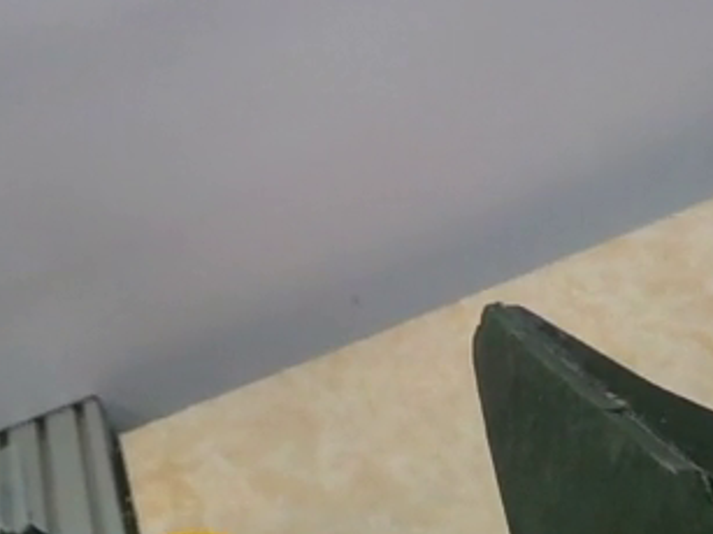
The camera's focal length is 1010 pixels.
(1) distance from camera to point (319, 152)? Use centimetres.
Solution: about 72.3 cm
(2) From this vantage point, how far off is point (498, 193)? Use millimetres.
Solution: about 789 mm
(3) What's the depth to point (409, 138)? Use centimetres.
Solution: about 74.2 cm
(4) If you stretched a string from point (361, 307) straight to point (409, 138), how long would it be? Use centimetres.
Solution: about 14.2 cm
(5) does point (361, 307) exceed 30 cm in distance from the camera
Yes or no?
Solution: yes
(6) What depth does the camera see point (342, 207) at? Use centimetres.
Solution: about 75.1 cm
